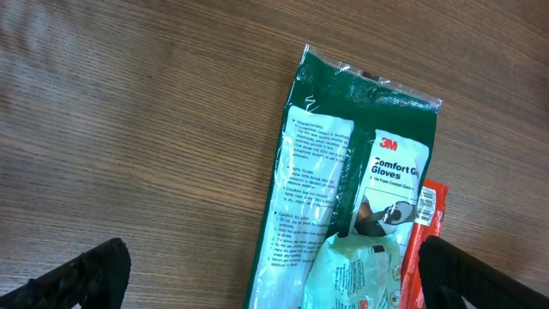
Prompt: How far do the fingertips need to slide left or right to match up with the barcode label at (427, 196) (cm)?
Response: right 13.0 cm

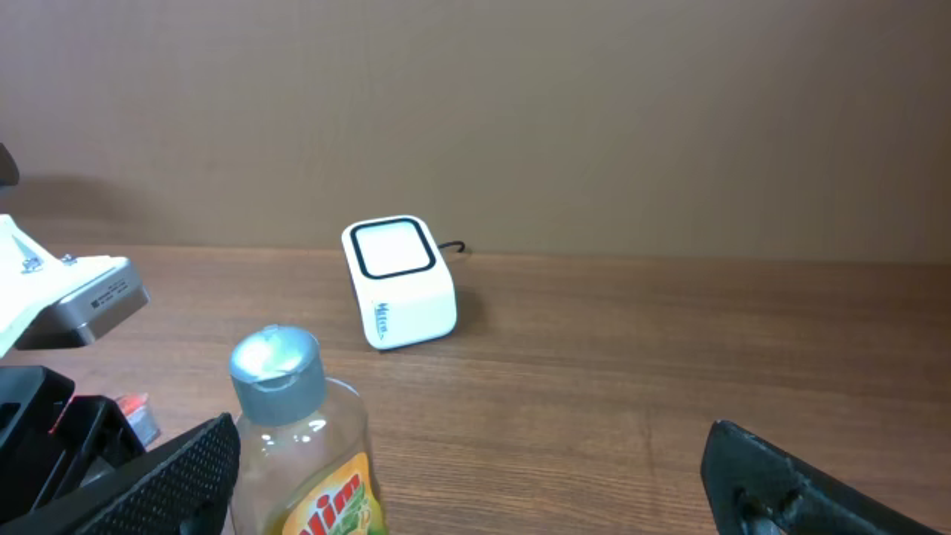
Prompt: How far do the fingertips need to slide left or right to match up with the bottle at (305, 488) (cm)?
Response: left 6.2 cm

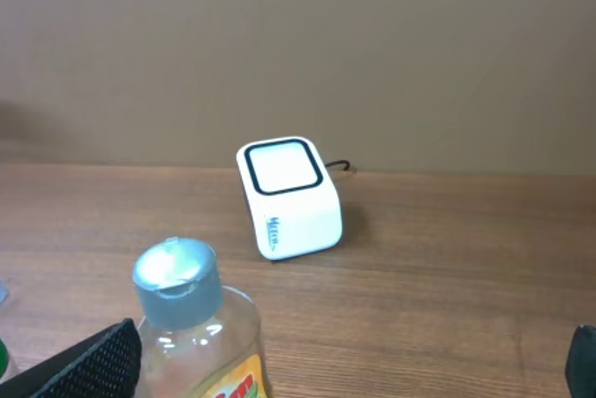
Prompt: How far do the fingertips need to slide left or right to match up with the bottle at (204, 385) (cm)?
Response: left 6.1 cm

